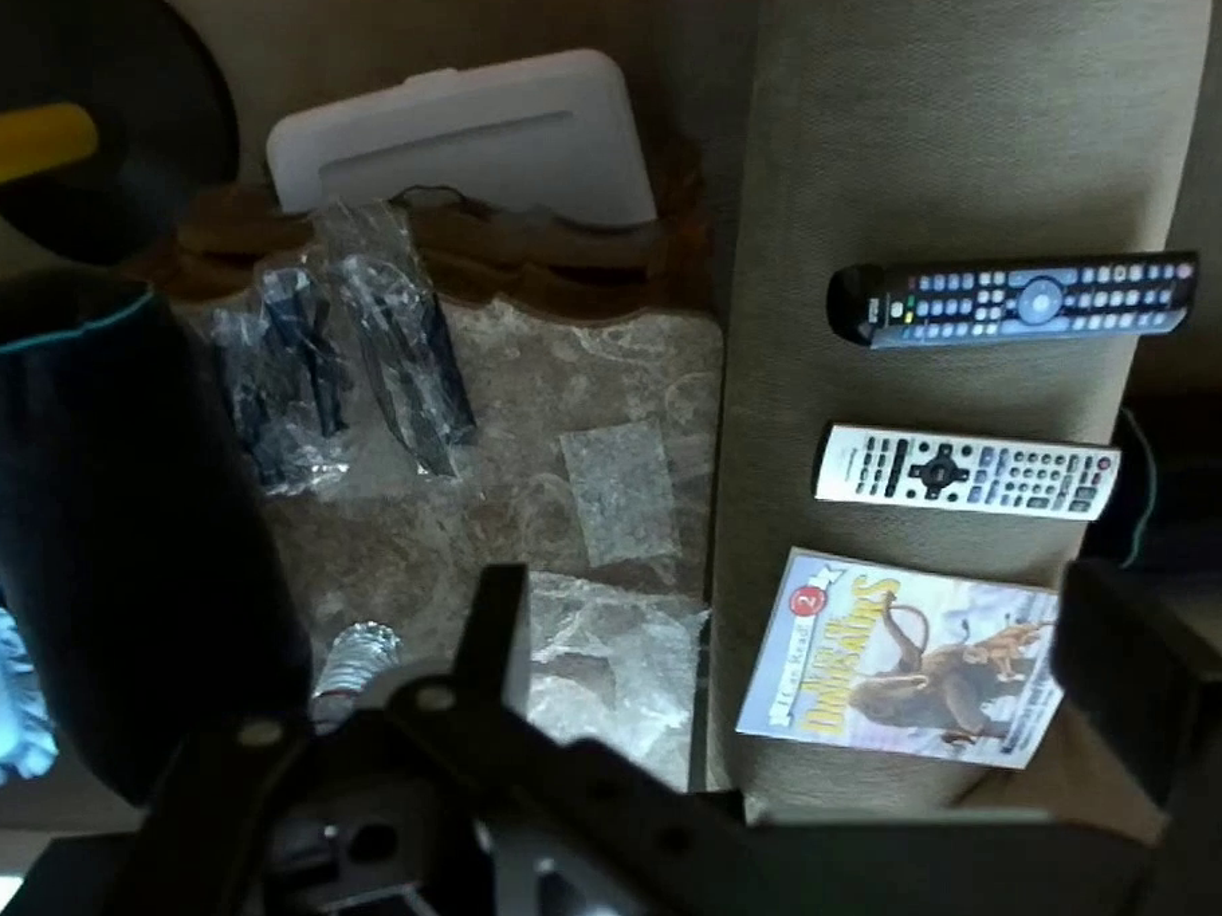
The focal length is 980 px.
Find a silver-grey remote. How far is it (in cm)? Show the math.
Location: (966, 472)
Edge pixels: (816, 461), (1114, 486)
Apparent size = sqrt((1114 - 816)^2 + (486 - 461)^2) = 299 px
Real size ≈ 19.3 cm
Depth = focal length * real size / apparent size = 980 * 19.3 / 299 = 63.3 cm
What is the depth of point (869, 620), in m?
0.676
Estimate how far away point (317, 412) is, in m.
0.747
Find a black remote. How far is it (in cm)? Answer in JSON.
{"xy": [1018, 301], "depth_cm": 56.1}
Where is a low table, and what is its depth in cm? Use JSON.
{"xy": [502, 370], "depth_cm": 76.4}
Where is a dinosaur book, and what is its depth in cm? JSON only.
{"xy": [911, 659], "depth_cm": 69.1}
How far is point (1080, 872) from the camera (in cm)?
8.9
